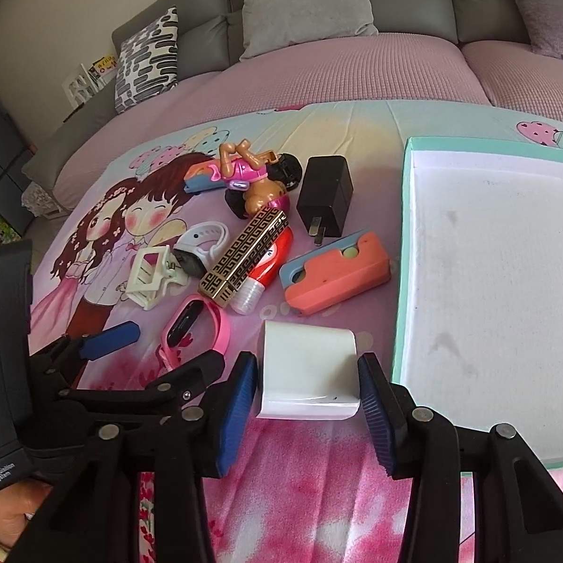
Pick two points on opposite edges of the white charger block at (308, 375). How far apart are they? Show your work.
Real size ≈ 3.9 cm
Endpoints: (307, 420), (310, 325)
Size in pixels = √((310 - 307)² + (420 - 325)²) = 95 px
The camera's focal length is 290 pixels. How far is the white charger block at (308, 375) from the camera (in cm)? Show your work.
Depth = focal length × real size / size in pixels = 290 × 3.9 / 95 = 11.9 cm
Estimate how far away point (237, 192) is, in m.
0.234
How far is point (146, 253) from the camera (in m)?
0.237
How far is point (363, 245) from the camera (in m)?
0.181
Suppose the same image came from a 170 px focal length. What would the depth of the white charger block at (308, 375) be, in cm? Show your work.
Depth = focal length × real size / size in pixels = 170 × 3.9 / 95 = 7.0 cm
